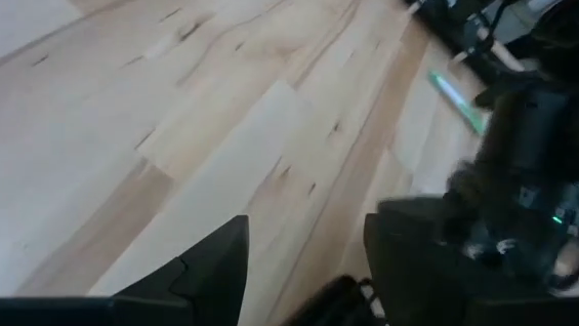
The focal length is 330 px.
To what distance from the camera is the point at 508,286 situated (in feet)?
0.201

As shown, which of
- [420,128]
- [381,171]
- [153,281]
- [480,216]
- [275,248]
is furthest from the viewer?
[420,128]

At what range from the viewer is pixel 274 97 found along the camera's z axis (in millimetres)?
298

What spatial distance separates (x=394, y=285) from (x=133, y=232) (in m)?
0.163

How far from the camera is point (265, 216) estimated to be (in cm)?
24.6

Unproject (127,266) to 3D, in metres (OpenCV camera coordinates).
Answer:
(-0.093, 0.059, 0.187)

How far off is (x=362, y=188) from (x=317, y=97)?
0.320 ft

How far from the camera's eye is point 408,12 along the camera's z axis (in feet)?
1.672

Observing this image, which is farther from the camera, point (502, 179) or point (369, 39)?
point (369, 39)

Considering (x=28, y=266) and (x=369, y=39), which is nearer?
(x=28, y=266)

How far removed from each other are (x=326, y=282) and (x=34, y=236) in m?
0.189

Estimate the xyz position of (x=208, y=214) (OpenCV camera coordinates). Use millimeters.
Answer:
(-55, 35, 224)

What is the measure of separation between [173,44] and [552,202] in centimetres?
28.3

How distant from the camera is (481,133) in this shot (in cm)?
47.4

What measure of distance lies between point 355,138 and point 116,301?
1.024 ft

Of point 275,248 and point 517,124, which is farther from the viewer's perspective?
point 275,248

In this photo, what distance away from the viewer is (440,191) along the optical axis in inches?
14.64

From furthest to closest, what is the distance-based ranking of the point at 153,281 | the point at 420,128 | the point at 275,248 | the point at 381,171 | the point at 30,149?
the point at 420,128 → the point at 381,171 → the point at 275,248 → the point at 30,149 → the point at 153,281

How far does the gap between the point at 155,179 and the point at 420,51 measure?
418mm

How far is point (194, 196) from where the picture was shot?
0.224 m

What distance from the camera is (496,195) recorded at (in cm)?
20.2

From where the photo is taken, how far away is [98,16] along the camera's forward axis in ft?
0.786

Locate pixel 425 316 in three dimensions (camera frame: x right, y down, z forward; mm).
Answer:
(29, 33, 71)
